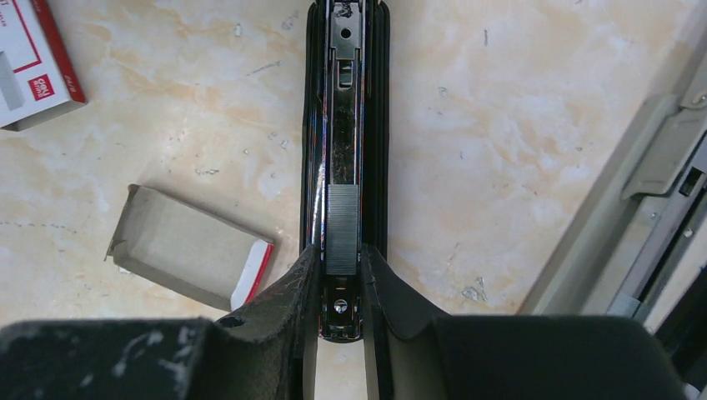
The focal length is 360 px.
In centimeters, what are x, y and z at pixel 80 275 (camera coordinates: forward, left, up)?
(18.2, 14.0, -3.7)

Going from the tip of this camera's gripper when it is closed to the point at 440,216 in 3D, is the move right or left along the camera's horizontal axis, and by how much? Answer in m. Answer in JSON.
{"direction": "right", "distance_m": 0.045}

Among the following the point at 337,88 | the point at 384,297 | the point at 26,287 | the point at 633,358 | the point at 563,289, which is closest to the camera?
the point at 633,358

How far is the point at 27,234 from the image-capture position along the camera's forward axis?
0.182 m

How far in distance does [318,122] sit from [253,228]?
0.204 feet

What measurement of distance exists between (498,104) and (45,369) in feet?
0.573

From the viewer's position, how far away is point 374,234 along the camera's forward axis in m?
0.151

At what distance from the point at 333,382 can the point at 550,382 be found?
0.549 ft

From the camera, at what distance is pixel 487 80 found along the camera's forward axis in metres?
0.165

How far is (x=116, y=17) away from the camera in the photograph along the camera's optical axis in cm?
17.3

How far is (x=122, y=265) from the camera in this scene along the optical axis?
172mm

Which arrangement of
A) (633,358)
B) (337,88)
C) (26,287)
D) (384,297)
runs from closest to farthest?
(633,358)
(384,297)
(337,88)
(26,287)

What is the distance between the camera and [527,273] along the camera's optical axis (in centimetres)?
17.0

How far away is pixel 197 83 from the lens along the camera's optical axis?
6.81 inches

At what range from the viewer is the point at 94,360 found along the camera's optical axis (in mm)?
31

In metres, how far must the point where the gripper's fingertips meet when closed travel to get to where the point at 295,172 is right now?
0.049

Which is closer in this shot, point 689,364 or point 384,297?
point 384,297

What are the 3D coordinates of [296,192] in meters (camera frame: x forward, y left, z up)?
(0.173, 0.028, 0.005)

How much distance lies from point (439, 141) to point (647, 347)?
0.142m

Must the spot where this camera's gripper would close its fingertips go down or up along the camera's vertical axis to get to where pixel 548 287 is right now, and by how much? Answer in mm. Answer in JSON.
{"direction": "down", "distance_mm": 19}

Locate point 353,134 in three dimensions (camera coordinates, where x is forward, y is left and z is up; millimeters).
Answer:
(141, 0, 26)

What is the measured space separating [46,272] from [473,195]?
0.716 feet

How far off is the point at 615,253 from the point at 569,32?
10.0 cm

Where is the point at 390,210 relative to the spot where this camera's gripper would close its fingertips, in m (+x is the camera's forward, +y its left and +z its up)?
(0.022, -0.021, 0.017)

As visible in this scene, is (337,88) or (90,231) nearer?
(337,88)

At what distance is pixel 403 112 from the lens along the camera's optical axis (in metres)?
0.168

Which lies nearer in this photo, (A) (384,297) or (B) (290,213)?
(A) (384,297)
